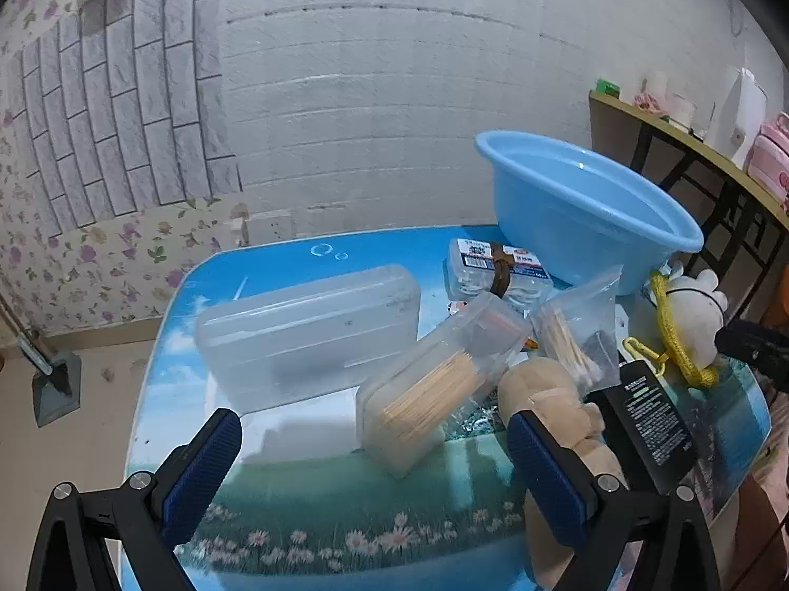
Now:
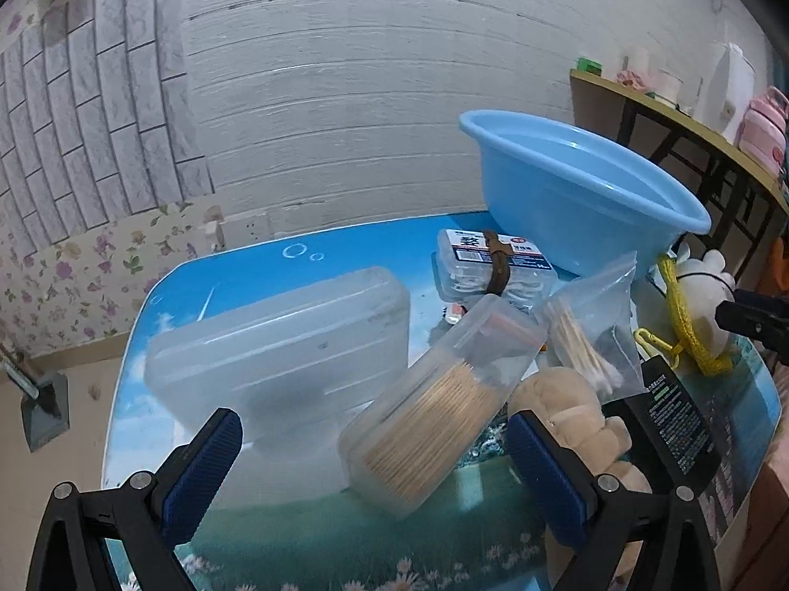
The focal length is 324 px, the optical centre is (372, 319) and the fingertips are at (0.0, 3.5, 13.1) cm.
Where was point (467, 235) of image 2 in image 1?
[475, 245]
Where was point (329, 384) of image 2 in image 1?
[349, 358]
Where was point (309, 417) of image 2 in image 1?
[330, 386]
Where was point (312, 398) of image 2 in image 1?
[334, 369]
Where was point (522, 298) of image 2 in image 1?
[521, 303]
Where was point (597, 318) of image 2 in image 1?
[583, 321]
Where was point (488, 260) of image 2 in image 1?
[492, 267]
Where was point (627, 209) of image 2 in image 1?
[621, 229]
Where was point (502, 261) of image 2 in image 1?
[504, 269]
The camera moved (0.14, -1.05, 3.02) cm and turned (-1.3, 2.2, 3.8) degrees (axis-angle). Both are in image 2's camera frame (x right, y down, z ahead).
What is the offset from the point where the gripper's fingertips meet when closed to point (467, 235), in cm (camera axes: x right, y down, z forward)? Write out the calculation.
Match in image 1: (475, 245)
Lens distortion: small
Corrected for the turn = (475, 245) rotated by (1.3, -2.2, -3.8) degrees = (457, 232)
Parallax in x = 457 - 467 = -10 px
Pixels from centre = 457 - 372 = 85 px
Depth = (focal length × move right - pixels from centre × move ahead) / parallax = (324 × 0.14 - 85 × 3.02) / (-10) = (45.36 - 256.7) / (-10) = -211.34 / (-10) = 21.1 cm
Right of the camera ≈ 6.6 cm
Down from the camera ≈ -5.8 cm
From the fingertips = (right, down, depth) - fingertips = (6.6, -5.8, 21.1) - (0.0, 3.5, 13.1) = (6.6, -9.3, 8.0) cm
Would the fingertips close on that exact spot? no
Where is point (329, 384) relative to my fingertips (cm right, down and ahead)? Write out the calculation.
Match in image 1: (349, 358)
Lens distortion: small
Corrected for the turn = (349, 358) rotated by (1.3, -2.2, -3.8) degrees = (339, 353)
Parallax in y = 353 - 384 = -31 px
Pixels from centre = 353 - 319 = 34 px
Depth = (focal length × move down - pixels from centre × move ahead) / parallax = (324 × (-1.05) - 34 × 3.02) / (-31) = (-340.2 - 102.68) / (-31) = -442.88 / (-31) = 14.3 cm
Right of the camera = (x - centre x) × depth / focal length = (329 - 372) × 14.3 / 324 = -1.9 cm
Down from the camera = (y - centre y) × depth / focal length = (384 - 319) × 14.3 / 324 = 2.9 cm
From the fingertips = (right, down, depth) - fingertips = (-1.9, 2.9, 14.3) - (0.0, 3.5, 13.1) = (-1.9, -0.6, 1.2) cm
Would the fingertips close on that exact spot? maybe
